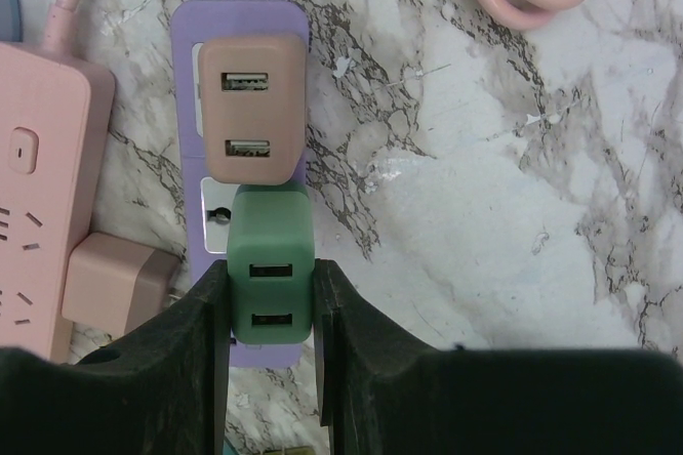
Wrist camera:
If the gripper's fingertips can go 0.38 inches, is the green plug cube @ (269, 255) too far away to reach in a straight line?
1) Yes
2) No
-> 1
which way does the green plug cube @ (269, 255) move in the image to get to the tan plug cube @ (251, 112), up or down?
1) down
2) up
-> 2
